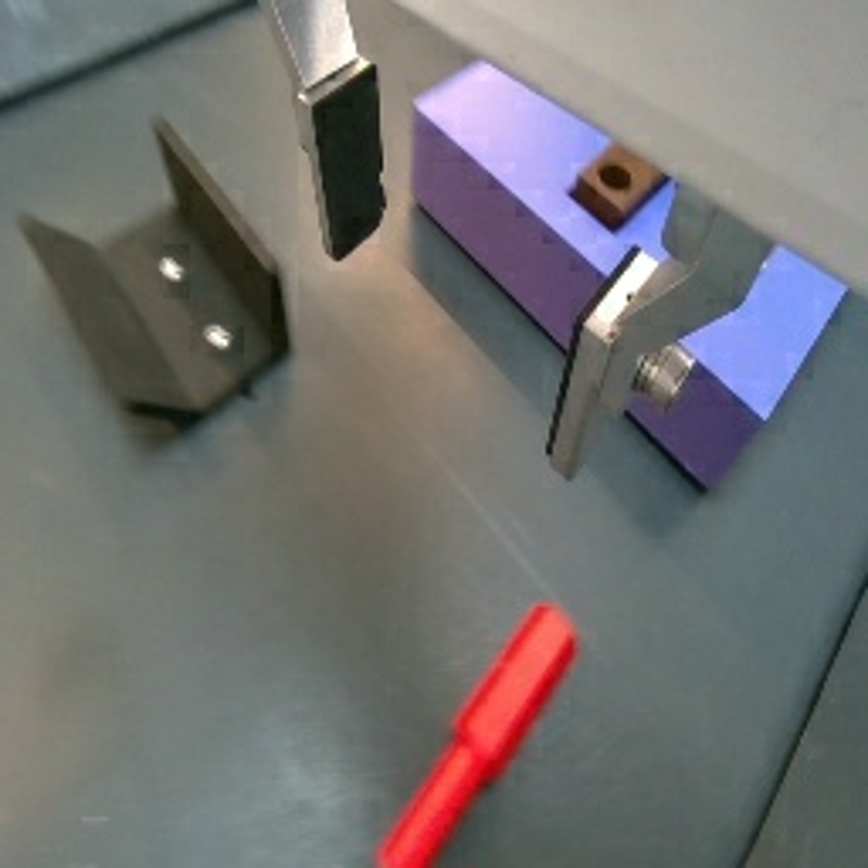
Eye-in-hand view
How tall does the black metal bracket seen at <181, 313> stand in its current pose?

~4.8 centimetres

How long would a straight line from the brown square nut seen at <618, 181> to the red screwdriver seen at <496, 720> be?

~22.4 centimetres

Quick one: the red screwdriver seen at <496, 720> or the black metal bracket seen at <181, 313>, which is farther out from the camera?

the black metal bracket

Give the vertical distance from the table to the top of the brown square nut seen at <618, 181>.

~6.4 centimetres

